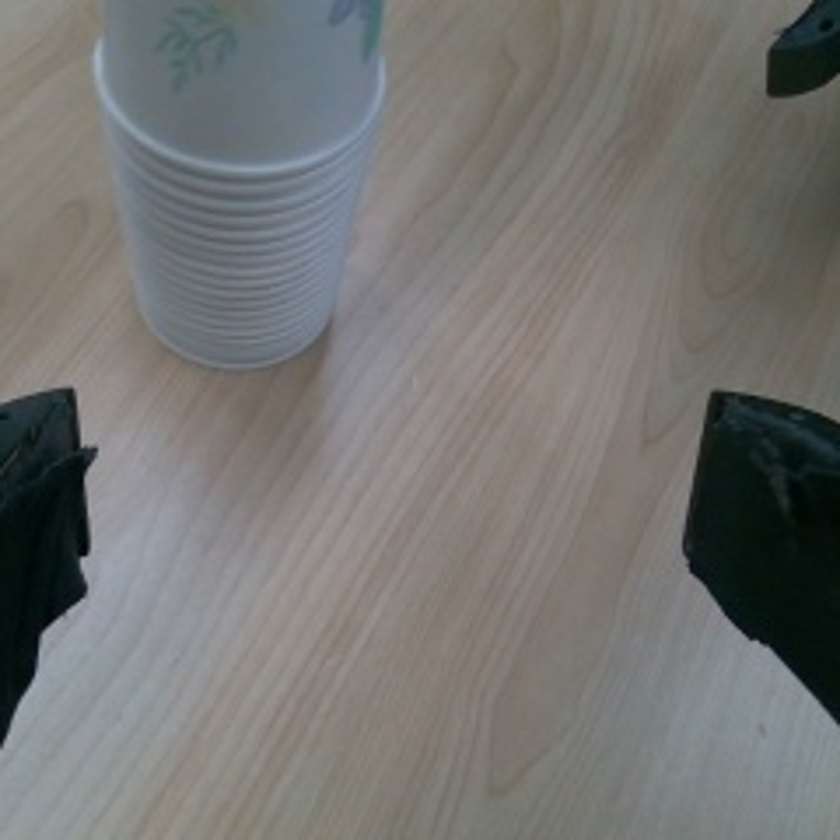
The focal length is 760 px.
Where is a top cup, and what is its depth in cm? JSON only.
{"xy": [243, 78], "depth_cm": 15.8}
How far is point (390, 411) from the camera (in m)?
0.260
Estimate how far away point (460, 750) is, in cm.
21.6
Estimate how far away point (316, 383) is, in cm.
26.2
